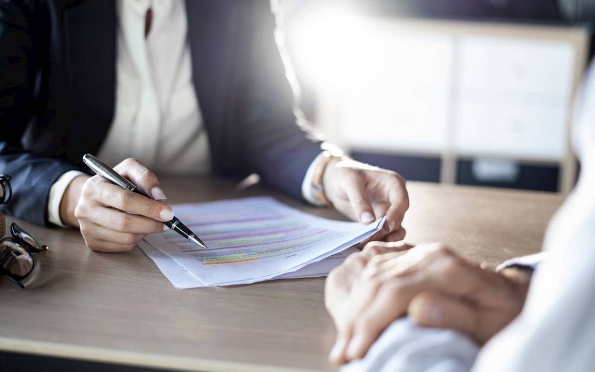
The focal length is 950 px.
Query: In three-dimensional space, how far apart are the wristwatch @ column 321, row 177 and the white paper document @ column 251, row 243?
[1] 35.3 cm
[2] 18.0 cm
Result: [2]
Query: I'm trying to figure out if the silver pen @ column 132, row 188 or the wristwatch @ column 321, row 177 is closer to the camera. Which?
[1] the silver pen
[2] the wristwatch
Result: [1]
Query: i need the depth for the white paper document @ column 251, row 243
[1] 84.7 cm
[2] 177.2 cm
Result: [1]
